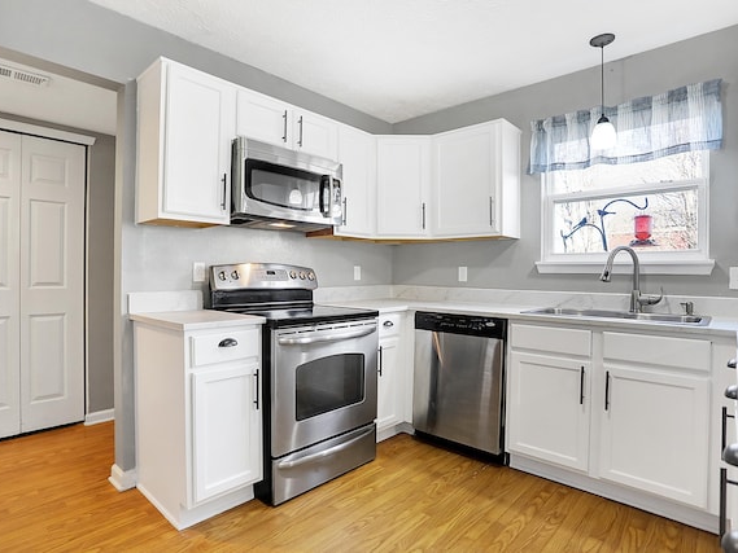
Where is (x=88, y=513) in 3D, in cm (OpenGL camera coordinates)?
(-130, -110, -202)

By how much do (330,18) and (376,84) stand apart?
2.77ft

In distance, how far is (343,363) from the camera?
97.8 inches

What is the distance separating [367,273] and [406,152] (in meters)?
1.02

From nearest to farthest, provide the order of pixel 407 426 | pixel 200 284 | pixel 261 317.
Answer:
pixel 261 317 < pixel 200 284 < pixel 407 426

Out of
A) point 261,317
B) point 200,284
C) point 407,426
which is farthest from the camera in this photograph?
point 407,426

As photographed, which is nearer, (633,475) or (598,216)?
(633,475)

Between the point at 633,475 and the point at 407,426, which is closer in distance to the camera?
the point at 633,475

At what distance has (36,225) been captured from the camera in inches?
121

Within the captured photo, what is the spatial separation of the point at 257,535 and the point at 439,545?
2.53 feet

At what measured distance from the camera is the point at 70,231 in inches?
127

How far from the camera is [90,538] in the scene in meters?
1.84

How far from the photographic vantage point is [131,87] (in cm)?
227

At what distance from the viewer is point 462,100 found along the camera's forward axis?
339cm

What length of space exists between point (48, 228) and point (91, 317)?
718mm

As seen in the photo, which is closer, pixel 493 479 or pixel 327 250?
pixel 493 479

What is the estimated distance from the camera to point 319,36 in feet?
8.16

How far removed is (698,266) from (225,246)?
265cm

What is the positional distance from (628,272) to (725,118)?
92cm

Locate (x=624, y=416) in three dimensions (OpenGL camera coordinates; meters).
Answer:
(1.21, -0.67, -2.16)

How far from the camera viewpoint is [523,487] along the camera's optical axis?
7.80 ft

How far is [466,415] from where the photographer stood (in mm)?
2701

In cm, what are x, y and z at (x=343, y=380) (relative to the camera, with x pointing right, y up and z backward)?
(-15, -58, -248)
